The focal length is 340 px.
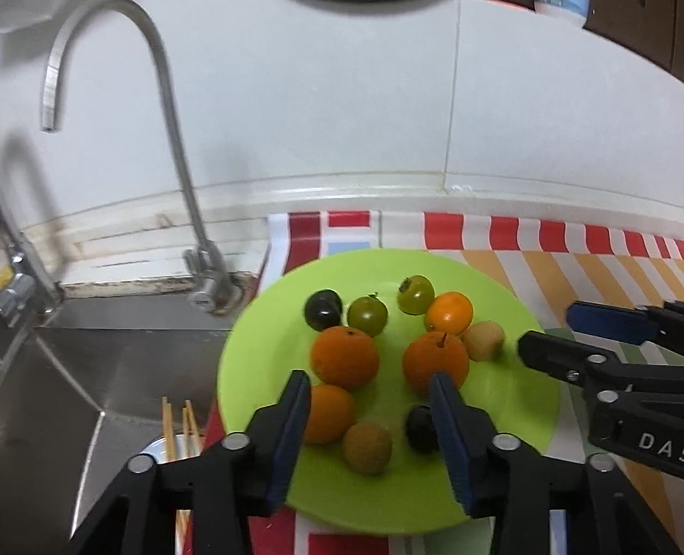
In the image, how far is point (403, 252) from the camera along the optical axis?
28.0 cm

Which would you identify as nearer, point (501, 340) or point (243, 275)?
point (501, 340)

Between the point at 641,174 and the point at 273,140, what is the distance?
0.451m

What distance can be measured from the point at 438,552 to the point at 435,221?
0.286m

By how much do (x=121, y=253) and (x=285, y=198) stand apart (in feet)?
0.740

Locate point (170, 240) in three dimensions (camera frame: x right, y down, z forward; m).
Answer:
(-0.196, -0.044, 0.345)

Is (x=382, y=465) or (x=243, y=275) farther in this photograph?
(x=243, y=275)

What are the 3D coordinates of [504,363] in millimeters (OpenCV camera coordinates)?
(108, 57, 198)

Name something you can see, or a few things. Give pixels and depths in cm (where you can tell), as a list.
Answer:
- dark plum (422,427): 15.7 cm
- cup (157,450)
- lime green plate (393,501): 13.6 cm
- white tiled wall (347,106): 27.6 cm
- steel sink (49,392)

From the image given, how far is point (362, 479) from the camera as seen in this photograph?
149 millimetres

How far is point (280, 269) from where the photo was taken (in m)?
0.306

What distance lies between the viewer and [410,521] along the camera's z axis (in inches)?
4.90

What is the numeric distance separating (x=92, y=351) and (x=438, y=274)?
1.112 ft

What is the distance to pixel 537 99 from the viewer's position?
0.255 meters

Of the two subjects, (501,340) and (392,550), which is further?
(501,340)

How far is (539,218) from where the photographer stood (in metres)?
0.323

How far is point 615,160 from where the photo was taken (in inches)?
11.08

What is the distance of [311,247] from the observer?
0.327 m
